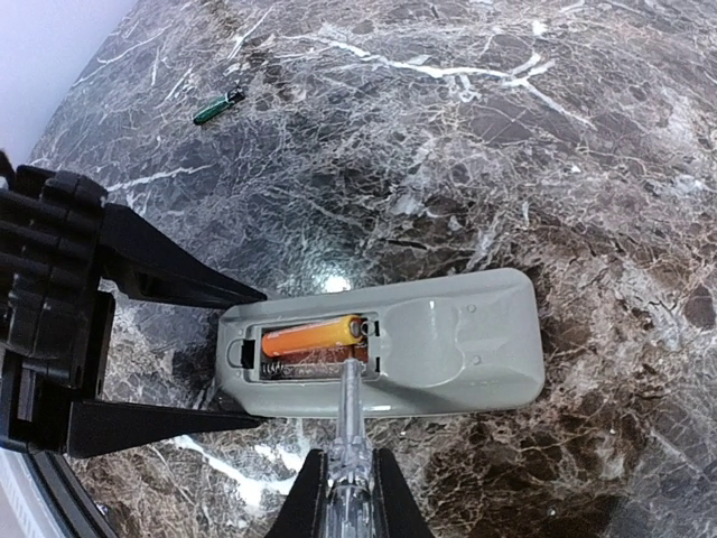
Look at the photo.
- Give me the range from the camera to the small dark battery at (219, 108).
- About 24.5 cm.
- What is the depth value of the surface at (70, 138)?
- About 39.5 cm.
- The orange battery at (314, 334) — depth?
- Close to 13.8 cm.
- depth from camera for the surface at (474, 277)
- I'd say 12.9 cm.
- Report the depth value at the surface at (121, 265).
- About 13.4 cm.
